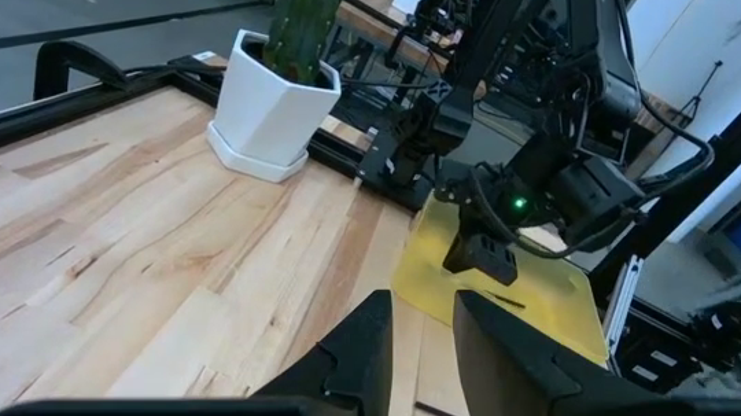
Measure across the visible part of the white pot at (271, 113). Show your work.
True size ≈ 12.1 cm
Edge pixels: (221, 92), (318, 125)
Apparent size = √((318 − 221)² + (125 − 92)²) = 102 px
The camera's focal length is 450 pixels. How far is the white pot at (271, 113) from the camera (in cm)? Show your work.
Depth = focal length × true size / apparent size = 450 × 12.1 / 102 = 53.4 cm
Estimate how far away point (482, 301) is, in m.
0.098
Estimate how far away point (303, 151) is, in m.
0.616
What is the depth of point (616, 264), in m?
0.674
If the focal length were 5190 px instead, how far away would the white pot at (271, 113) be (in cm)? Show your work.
Depth = focal length × true size / apparent size = 5190 × 12.1 / 102 = 615.7 cm
